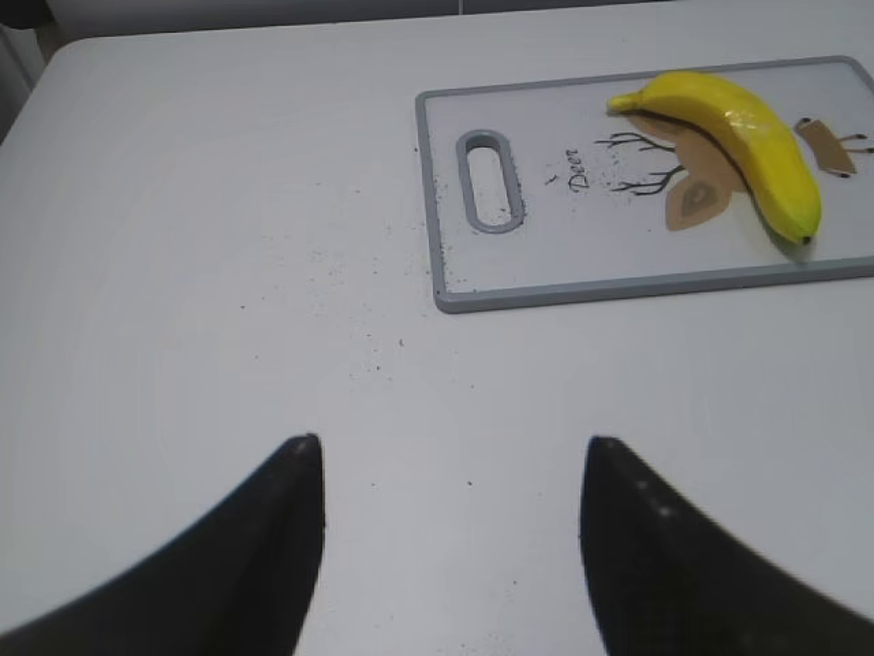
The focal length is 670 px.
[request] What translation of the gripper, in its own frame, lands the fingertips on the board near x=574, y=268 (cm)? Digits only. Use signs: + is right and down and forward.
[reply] (8.2, 5.3, 30.9)
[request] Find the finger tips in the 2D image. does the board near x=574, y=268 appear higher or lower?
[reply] higher
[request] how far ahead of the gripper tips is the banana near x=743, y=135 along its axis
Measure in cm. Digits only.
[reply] 36.6
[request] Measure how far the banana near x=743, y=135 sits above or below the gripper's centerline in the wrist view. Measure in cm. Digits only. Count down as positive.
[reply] -2.2
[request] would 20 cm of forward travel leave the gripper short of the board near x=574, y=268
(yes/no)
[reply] yes
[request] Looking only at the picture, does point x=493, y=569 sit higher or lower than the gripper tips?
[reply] lower
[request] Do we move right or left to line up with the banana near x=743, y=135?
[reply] right
